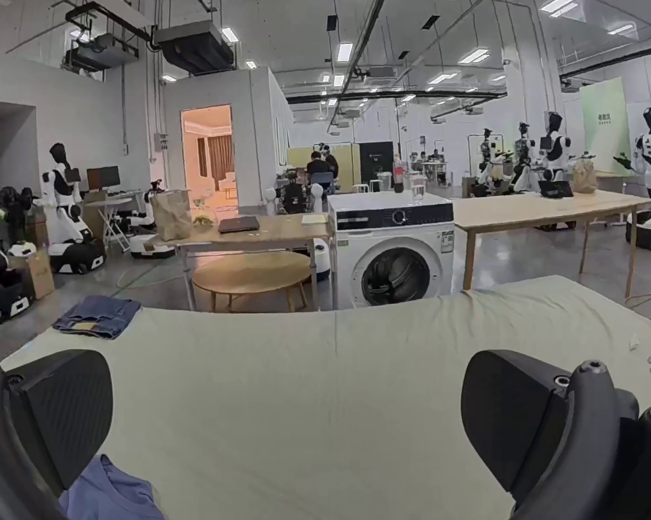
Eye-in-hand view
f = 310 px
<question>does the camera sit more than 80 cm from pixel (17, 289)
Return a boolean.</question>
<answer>True</answer>
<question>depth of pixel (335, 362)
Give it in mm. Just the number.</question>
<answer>786</answer>
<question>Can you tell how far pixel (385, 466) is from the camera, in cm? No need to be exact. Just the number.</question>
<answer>47</answer>
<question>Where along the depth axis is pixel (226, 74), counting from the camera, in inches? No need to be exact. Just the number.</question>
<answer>205</answer>
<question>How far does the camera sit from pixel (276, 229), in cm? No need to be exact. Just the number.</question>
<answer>161</answer>
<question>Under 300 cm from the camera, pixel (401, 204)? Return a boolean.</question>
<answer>True</answer>
